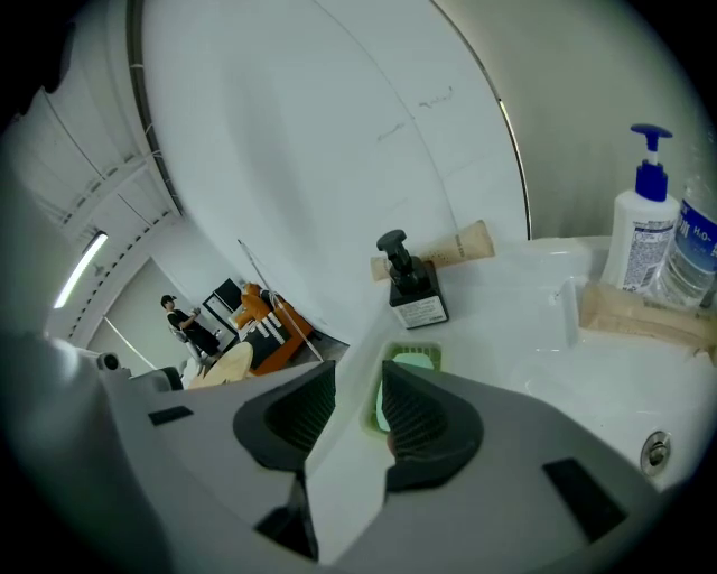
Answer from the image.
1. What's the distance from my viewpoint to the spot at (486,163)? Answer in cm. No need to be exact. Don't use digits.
fourteen centimetres
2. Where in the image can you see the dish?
(375,416)
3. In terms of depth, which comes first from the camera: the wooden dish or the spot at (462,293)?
not in this picture
